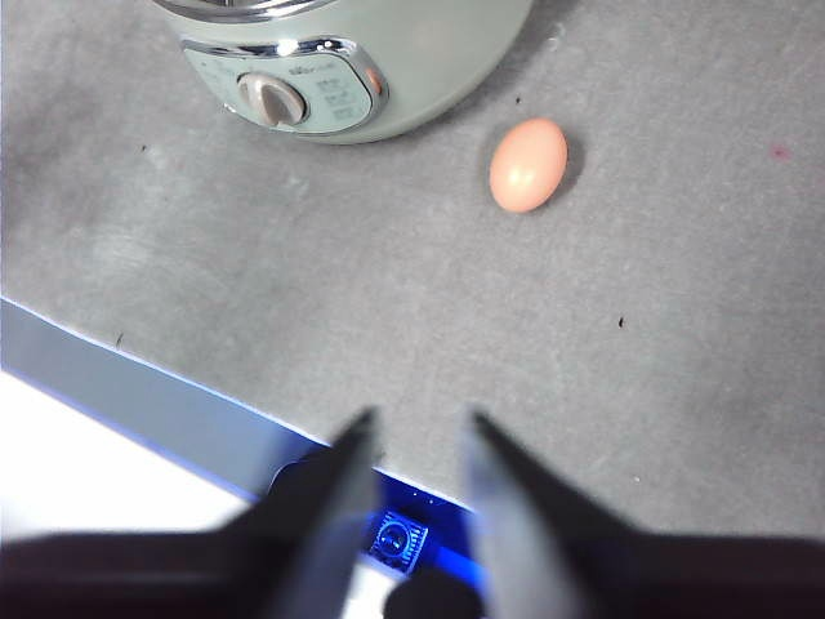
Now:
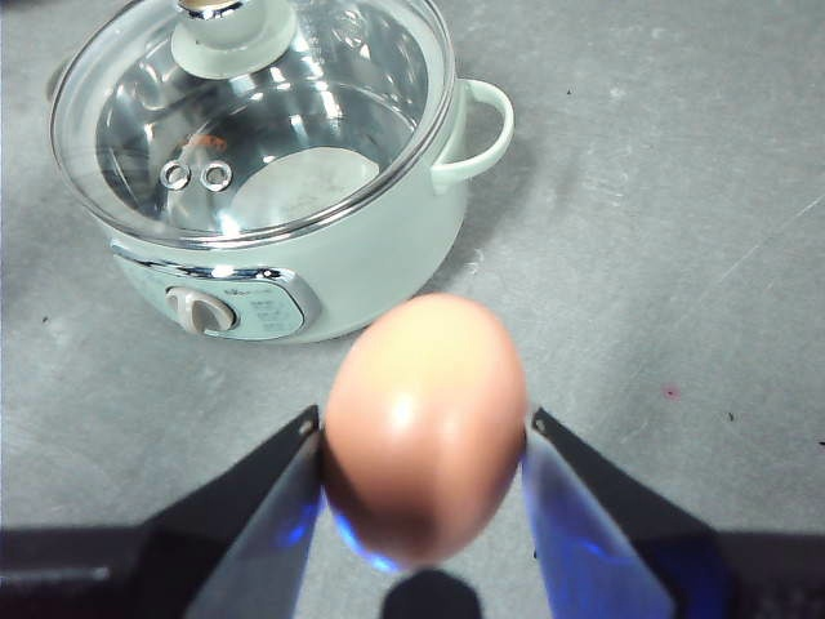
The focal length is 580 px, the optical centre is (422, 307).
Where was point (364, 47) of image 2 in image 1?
out of view
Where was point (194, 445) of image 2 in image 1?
[288, 247]
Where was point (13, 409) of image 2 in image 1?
[129, 229]
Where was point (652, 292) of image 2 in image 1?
[763, 44]
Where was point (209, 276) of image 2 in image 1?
[274, 54]
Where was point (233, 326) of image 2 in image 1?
[305, 117]
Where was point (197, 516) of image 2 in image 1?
on the gripper
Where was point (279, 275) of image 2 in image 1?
[340, 46]
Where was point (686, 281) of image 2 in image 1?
[803, 28]
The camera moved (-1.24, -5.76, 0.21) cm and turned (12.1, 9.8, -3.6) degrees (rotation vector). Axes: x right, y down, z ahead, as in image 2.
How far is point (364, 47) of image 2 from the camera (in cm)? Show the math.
In image 1: out of view, so can't triangulate
Depth ≈ 39.4 cm
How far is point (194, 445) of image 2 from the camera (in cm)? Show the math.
In image 1: (288, 247)
Lens distortion: small
Corrected for the turn = (288, 247) rotated by (-12.1, -9.8, 3.6) degrees = (178, 358)
Disparity in y = 358 − 445 = -87 px
Pixels from centre = 358 − 307 = 51 px
Depth = (focal length × move down − pixels from centre × move ahead) ÷ disparity = (580 × (-5.76) − 51 × 0.21) ÷ (-87) = (-3340.8 − 10.71) ÷ (-87) = -3351.51 ÷ (-87) = 38.5 cm
